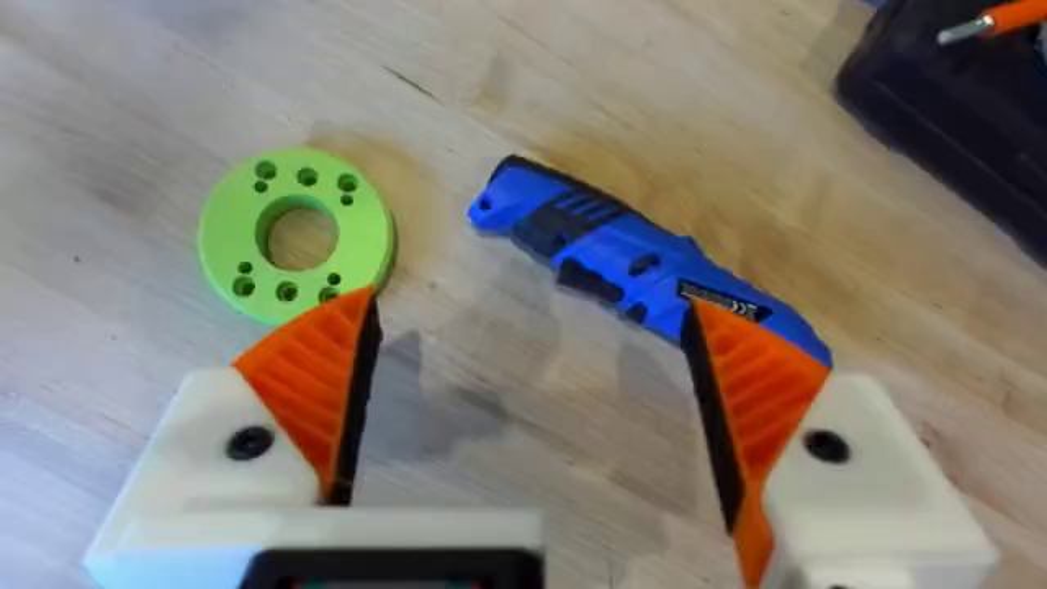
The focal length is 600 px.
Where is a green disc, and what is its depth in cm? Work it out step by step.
Location: (292, 179)
Opposite edges: (201, 263), (380, 199)
Size in pixels = √((380 − 201)² + (263 − 199)²) = 190 px
Physical size ≈ 8.7 cm
Distance from the camera = focal length × physical size ÷ size in pixels = 600 × 8.7 ÷ 190 = 27.5 cm
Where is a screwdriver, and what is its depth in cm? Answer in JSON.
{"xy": [984, 25], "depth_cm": 30.1}
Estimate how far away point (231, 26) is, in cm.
32.1
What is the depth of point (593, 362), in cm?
32.4
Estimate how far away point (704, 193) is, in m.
0.357
